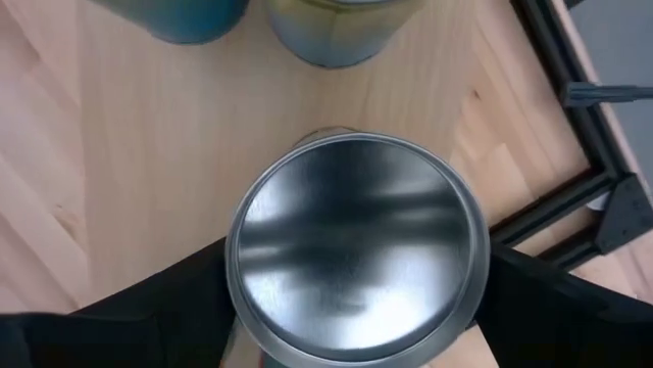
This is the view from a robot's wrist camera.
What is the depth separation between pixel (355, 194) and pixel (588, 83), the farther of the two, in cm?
Roughly 20.9 cm
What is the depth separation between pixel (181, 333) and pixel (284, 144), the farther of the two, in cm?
Roughly 10.9 cm
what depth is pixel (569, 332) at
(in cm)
Roughly 6.4 cm
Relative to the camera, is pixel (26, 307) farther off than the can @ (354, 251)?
Yes
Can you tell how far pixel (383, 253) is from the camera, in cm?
Roughly 8.4 cm
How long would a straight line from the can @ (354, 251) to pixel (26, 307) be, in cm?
Roughly 43.6 cm
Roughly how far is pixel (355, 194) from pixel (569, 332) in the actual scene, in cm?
Roughly 5.2 cm
